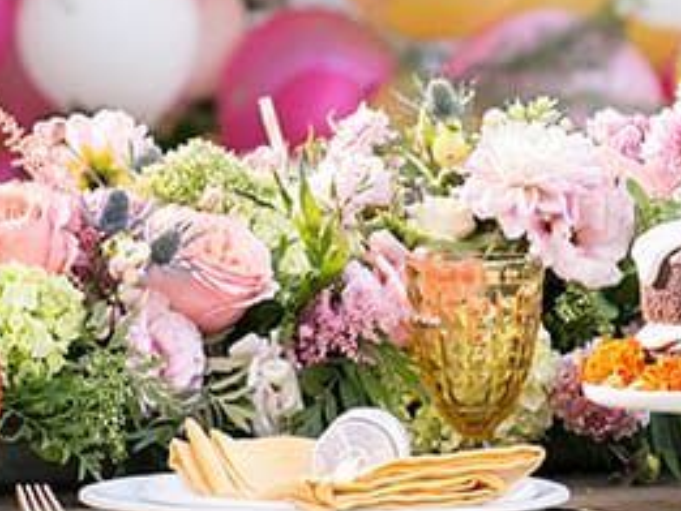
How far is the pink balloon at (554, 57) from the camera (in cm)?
412.9
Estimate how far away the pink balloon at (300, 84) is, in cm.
410.9
